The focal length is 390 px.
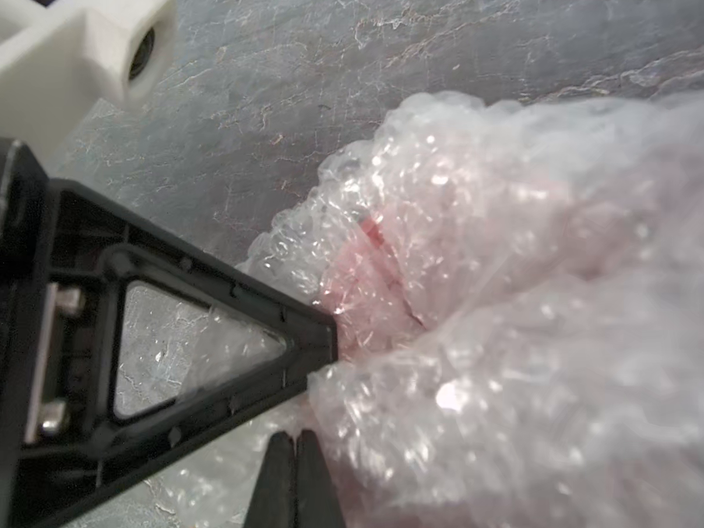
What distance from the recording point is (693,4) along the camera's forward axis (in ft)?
0.636

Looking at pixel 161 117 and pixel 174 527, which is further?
pixel 161 117

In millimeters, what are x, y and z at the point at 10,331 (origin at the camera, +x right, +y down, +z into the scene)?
(-59, 11, 60)

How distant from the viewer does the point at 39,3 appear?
0.292 ft

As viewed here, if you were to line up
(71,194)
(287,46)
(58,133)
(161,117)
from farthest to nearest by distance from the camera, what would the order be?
(161,117)
(287,46)
(58,133)
(71,194)

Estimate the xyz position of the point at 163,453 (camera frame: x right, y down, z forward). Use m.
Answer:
(-0.042, 0.039, 0.084)

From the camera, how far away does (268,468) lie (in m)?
0.081

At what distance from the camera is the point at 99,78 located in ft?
0.346

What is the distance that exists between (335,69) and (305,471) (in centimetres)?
25.9

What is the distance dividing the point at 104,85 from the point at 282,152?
0.161m

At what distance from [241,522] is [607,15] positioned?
0.945ft

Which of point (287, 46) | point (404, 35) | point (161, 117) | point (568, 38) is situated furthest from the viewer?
point (161, 117)

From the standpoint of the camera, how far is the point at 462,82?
228 mm

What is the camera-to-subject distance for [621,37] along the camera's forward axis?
0.201 meters

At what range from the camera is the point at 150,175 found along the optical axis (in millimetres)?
323

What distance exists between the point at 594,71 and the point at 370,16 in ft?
0.506

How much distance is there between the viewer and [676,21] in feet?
0.637

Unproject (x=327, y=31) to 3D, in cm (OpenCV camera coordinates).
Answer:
(-2.0, -16.9, 29.5)

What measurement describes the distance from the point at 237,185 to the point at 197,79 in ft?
0.495

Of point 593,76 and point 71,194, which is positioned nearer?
point 71,194

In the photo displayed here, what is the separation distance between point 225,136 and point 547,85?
218 mm

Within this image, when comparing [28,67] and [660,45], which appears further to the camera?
[660,45]

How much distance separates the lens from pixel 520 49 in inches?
8.69
